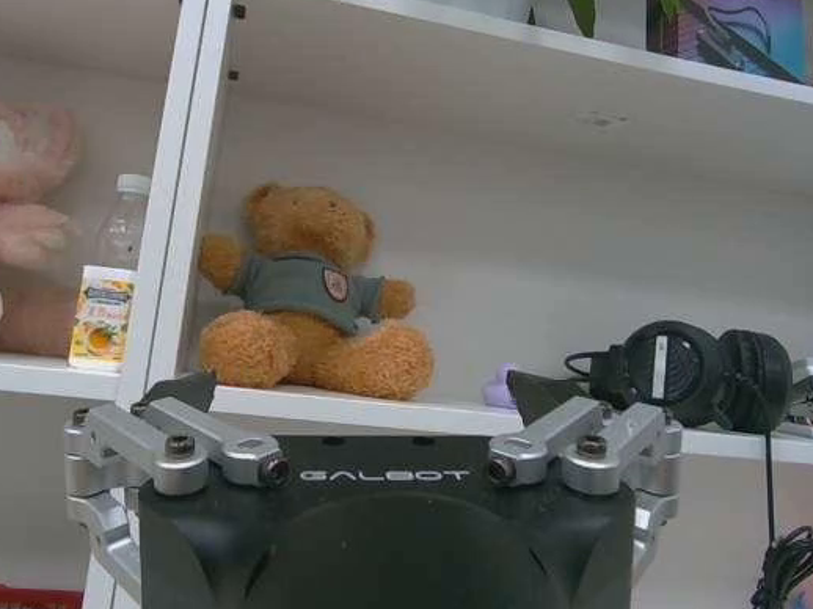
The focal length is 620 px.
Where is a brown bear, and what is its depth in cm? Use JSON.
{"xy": [240, 347], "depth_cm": 46.6}
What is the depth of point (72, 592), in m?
0.611
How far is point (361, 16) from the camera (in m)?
0.539
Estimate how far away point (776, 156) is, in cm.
73.2
